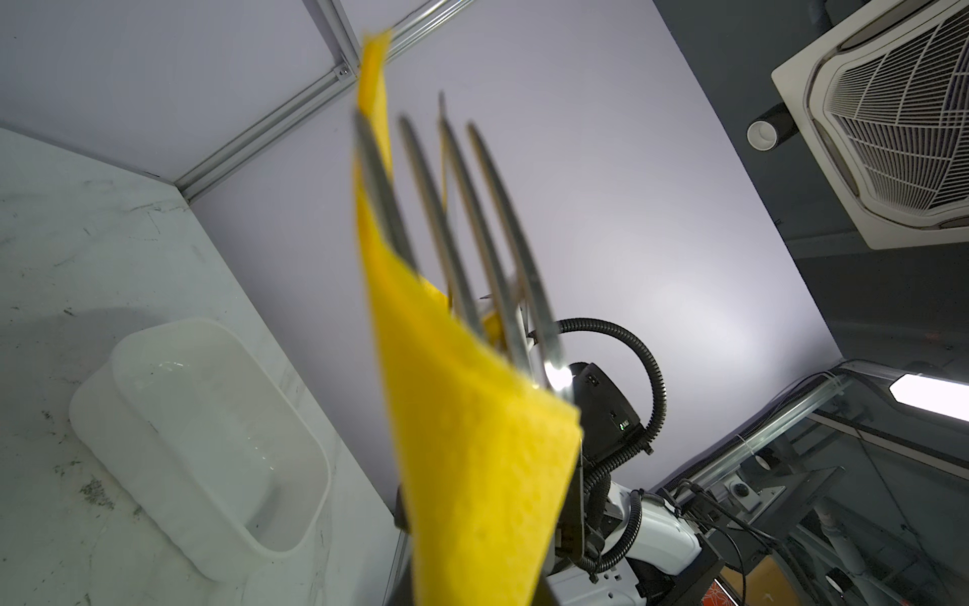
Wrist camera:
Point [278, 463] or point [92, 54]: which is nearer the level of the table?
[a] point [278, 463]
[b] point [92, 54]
a
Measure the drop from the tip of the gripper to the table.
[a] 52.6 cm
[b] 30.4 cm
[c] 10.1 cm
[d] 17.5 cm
b
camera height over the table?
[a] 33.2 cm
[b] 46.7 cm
a
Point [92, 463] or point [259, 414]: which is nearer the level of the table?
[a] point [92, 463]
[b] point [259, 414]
a
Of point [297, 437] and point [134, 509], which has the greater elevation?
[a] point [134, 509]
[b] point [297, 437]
b
